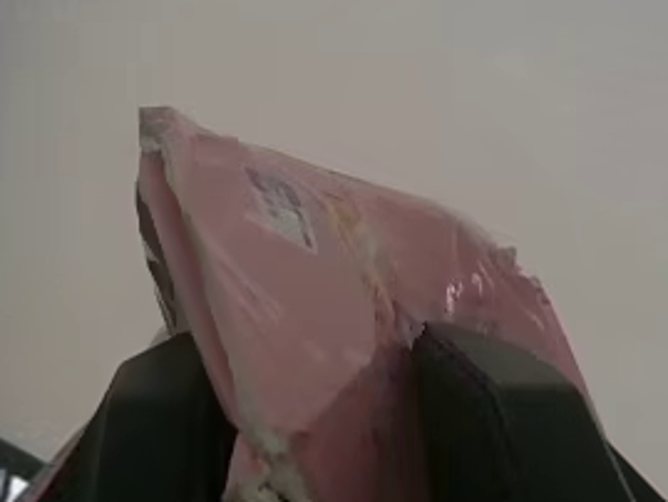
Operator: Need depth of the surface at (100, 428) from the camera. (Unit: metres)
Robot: roughly 0.070 m
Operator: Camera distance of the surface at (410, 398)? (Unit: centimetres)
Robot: roughly 9.0 cm
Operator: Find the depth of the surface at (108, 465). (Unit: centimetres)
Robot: roughly 6.6 cm
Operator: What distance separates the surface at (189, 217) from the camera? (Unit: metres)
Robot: roughly 0.090 m
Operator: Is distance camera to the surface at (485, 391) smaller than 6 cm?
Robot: no
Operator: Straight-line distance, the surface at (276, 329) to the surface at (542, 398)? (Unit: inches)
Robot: roughly 0.9 in
